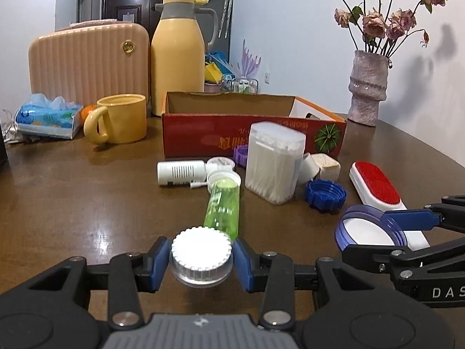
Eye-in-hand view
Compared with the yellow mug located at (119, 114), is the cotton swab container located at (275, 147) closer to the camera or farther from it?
closer
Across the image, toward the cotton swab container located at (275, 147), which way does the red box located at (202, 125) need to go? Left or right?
right
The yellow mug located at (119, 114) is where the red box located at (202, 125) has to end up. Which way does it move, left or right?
left
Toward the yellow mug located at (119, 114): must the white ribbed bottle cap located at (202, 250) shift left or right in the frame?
left
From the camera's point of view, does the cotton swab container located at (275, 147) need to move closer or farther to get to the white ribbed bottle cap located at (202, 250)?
closer
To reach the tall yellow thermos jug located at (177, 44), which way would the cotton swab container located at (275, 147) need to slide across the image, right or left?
left
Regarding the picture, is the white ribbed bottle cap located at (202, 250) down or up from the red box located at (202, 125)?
down
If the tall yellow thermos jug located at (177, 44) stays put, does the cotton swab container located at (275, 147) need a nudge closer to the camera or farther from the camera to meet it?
farther
